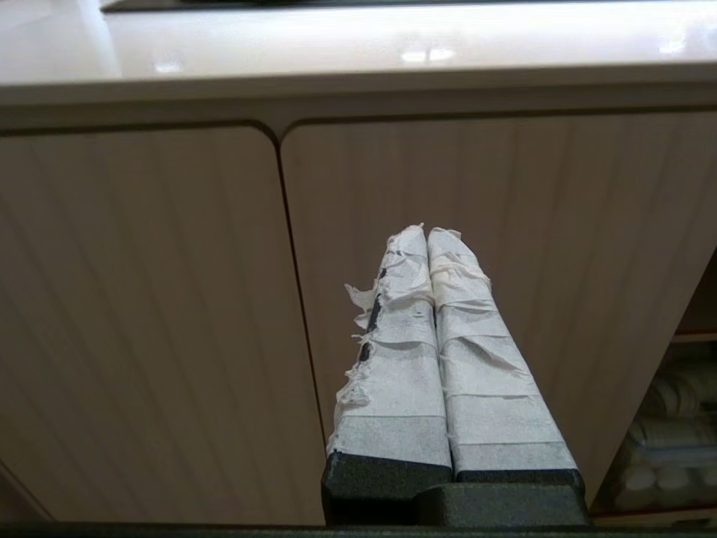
Prompt: What's the spatial distance between pixel (27, 484) and pixel (92, 301)?
A. 62 cm
B. 27 cm
C. 17 cm
D. 41 cm
Response: D

Prompt: How far away does pixel (16, 489) sit from the point where this was shot?
A. 141 cm
B. 72 cm
Response: B

Prompt: Tell me the distance between the camera and pixel (470, 55).
A. 158 cm
B. 99 cm
C. 62 cm
D. 39 cm
Response: D

Prompt: Depth reading at pixel (27, 484)?
A. 141 cm
B. 71 cm
C. 100 cm
D. 50 cm
Response: B

Prompt: Quick one: pixel (117, 370) or pixel (593, 28), which is farther out from the camera?
A. pixel (593, 28)
B. pixel (117, 370)
Response: B

Prompt: pixel (90, 262) further than 20 cm from cam
A. No
B. Yes
Response: B

Prompt: Where along the depth axis is pixel (92, 301), counting from the camera?
A. 85 cm
B. 49 cm
Response: B

